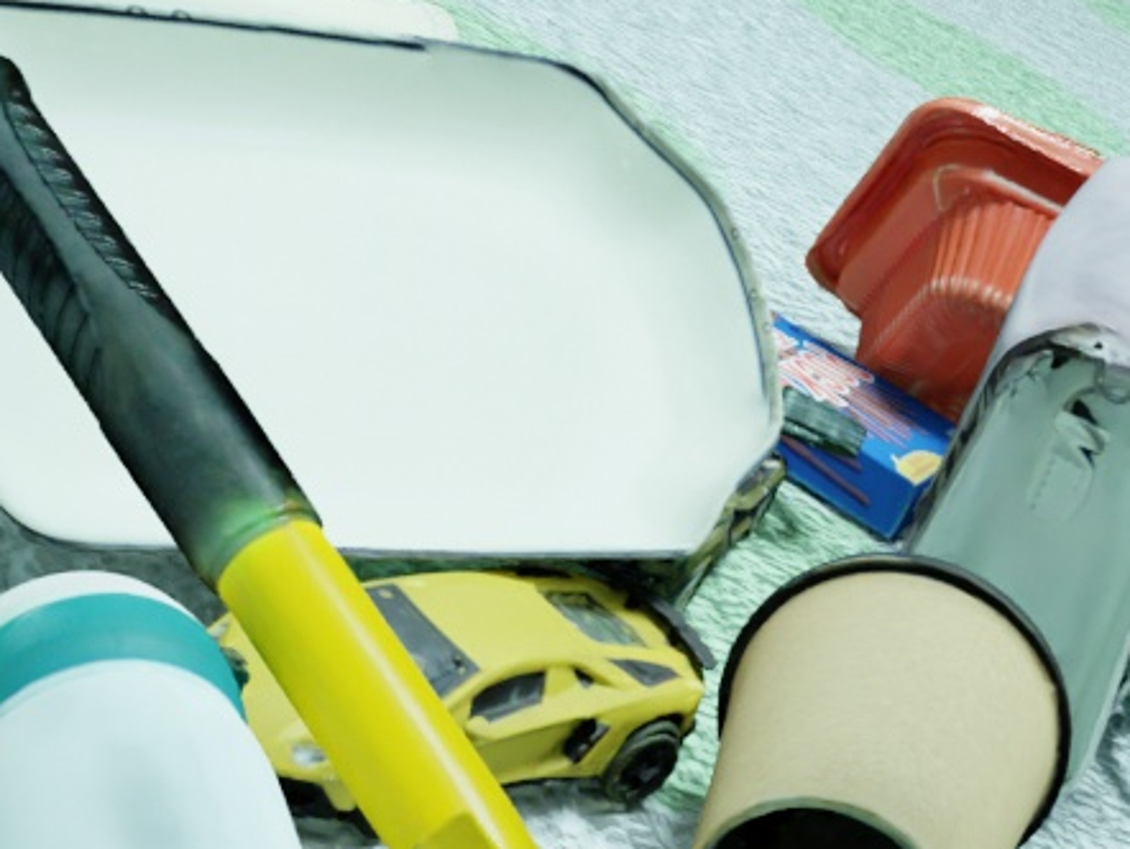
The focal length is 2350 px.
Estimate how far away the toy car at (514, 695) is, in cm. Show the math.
Opposite edges: (241, 699), (704, 670)
Real size ~ 11.6 cm
Size in the image = sqrt((704 - 241)**2 + (699 - 670)**2) = 464 px
Depth = focal length * real size / size in the image = 2350 * 11.6 / 464 = 58.8 cm
